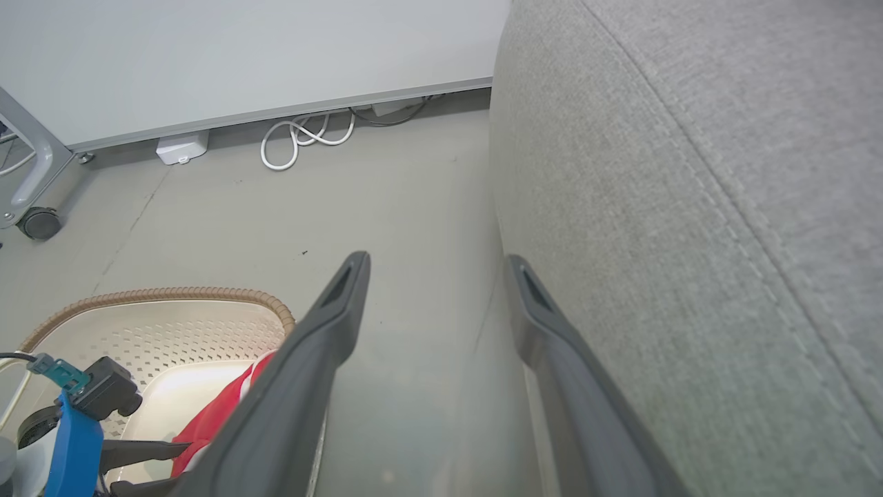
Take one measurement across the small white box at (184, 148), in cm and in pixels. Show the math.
Physical span ≈ 9.8 cm
Edges: (157, 153), (207, 144)
Apparent span = √((207 - 157)² + (153 - 144)²) = 51 px
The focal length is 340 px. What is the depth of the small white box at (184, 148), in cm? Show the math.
Depth = focal length × physical span / apparent span = 340 × 9.8 / 51 = 65.3 cm
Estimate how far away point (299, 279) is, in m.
0.497
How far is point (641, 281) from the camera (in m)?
0.117
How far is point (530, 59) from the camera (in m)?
0.233
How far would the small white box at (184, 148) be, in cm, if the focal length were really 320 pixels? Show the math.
Depth = focal length × physical span / apparent span = 320 × 9.8 / 51 = 61.5 cm
